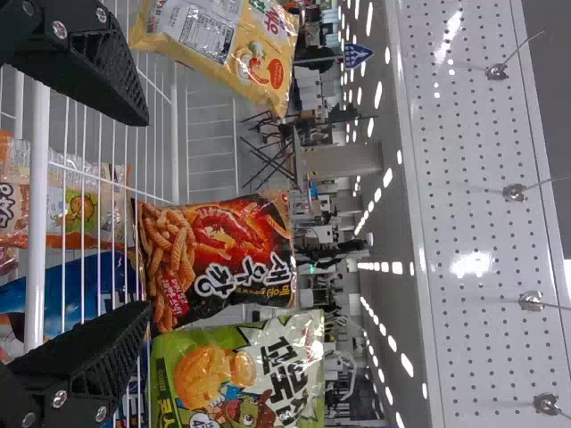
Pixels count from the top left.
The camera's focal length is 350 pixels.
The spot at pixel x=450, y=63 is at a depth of 0.509 metres.
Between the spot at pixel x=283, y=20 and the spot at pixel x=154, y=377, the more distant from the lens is the spot at pixel x=283, y=20.
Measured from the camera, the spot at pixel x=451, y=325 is 0.465 metres away.
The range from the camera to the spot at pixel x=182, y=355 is 0.424 metres.
